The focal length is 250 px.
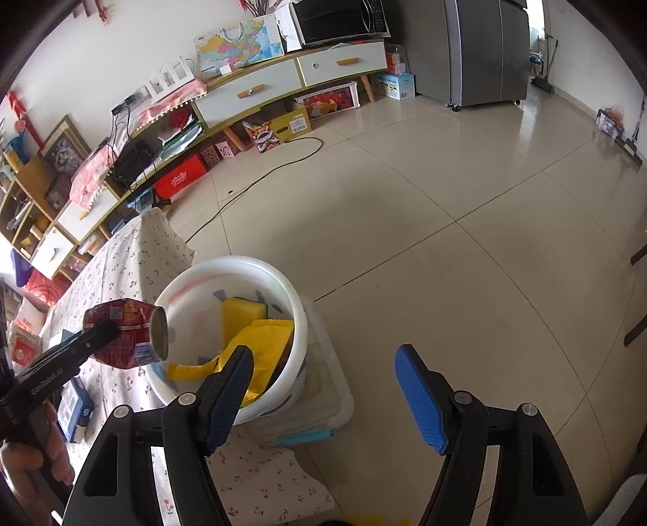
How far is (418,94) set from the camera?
1.07 m

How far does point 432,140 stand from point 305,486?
1.11 m

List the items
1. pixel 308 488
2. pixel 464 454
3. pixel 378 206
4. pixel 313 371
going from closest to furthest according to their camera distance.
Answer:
pixel 464 454 < pixel 308 488 < pixel 313 371 < pixel 378 206

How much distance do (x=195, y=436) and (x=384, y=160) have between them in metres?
0.91

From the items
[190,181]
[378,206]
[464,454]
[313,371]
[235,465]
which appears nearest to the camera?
[464,454]

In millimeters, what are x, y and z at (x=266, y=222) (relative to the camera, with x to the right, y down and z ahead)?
(-182, -193, 744)

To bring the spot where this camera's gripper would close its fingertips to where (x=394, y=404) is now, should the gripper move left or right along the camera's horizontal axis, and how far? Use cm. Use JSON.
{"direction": "right", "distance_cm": 13.0}

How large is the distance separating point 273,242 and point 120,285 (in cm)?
44.9

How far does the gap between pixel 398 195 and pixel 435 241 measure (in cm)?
19.6

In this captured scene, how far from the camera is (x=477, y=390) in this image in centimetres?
39.4

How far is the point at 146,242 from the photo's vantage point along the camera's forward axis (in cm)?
36.1

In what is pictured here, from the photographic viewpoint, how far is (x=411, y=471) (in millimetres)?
350

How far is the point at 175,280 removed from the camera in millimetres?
259

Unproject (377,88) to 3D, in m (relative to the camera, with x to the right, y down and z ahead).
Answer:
(0.312, -1.158, 1.116)

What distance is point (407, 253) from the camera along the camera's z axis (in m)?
0.58

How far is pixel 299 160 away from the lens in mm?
889

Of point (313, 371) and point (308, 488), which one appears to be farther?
point (313, 371)

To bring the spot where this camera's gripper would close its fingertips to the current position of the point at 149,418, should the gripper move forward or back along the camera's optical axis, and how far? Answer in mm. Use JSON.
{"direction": "back", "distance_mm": 68}

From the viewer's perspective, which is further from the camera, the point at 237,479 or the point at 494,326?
the point at 494,326

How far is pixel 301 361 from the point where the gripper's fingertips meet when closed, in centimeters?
9.1

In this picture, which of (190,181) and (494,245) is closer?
(494,245)

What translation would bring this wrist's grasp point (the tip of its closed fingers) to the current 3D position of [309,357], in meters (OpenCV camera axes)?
(-0.026, 0.077, 0.251)

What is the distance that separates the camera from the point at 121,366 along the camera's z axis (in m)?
0.16

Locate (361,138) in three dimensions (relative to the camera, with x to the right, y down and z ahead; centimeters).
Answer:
(14.9, -59.5, 88.8)

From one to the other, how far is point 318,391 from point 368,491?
249 mm

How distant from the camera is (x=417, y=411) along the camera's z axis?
80 mm

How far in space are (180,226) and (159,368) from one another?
0.84 meters
